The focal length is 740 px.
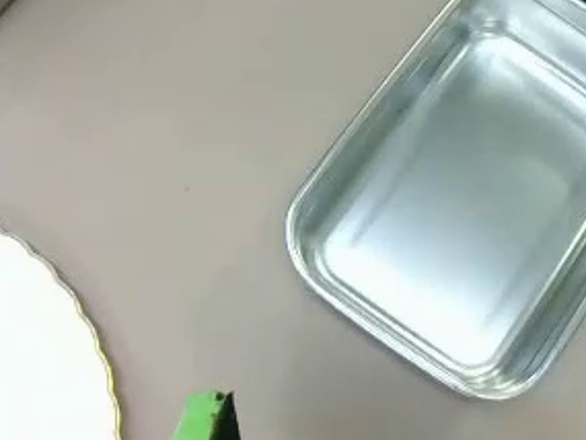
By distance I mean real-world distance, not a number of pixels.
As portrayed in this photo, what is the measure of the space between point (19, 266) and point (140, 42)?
5.28 inches

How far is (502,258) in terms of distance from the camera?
35.4 centimetres

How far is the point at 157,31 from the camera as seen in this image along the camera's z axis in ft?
1.28

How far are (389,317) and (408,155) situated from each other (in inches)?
3.22

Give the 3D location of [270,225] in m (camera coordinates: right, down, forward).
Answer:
(-0.011, 0.003, 0.363)

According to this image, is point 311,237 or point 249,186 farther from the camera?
point 249,186

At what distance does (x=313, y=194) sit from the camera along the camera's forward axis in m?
0.32

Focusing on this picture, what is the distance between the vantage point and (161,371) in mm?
348

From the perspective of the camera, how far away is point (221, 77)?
38.2cm

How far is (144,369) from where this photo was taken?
34.8 centimetres

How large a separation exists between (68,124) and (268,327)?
0.490 feet

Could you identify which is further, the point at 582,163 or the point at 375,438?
the point at 582,163

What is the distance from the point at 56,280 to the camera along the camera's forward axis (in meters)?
0.34

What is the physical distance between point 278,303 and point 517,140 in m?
0.15

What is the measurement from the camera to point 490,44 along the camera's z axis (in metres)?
0.38

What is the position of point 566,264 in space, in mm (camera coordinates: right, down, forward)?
(134, 22, 348)

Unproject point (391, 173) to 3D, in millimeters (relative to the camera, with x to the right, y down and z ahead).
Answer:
(49, -23, 365)

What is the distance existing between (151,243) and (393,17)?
6.86 inches

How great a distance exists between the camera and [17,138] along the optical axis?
37.7cm

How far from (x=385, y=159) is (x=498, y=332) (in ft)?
0.33
